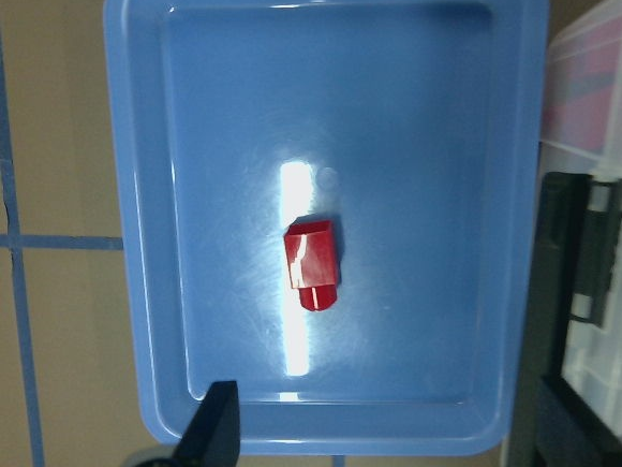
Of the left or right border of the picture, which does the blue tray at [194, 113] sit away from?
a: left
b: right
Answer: b
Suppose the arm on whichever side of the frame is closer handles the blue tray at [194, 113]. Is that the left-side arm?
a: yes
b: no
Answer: a
